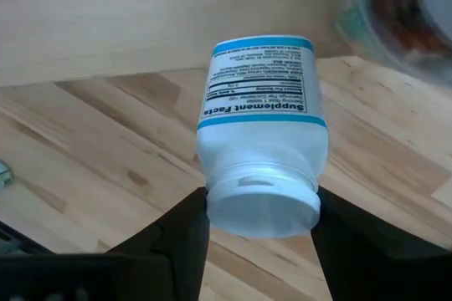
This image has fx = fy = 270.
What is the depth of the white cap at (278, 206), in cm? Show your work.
Actual span ≈ 3.5 cm
Edges: (208, 206), (319, 206)
Span in the image = 319 - 208 = 111 px
Depth = focal length × actual span / span in the image = 270 × 3.5 / 111 = 8.5 cm
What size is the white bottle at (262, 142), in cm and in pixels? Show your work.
Actual span ≈ 7.6 cm
Edges: (262, 36), (262, 237)
Span in the image = 237 - 36 = 201 px
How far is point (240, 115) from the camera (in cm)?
9.2
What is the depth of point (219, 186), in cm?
8.3
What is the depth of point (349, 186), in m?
0.323
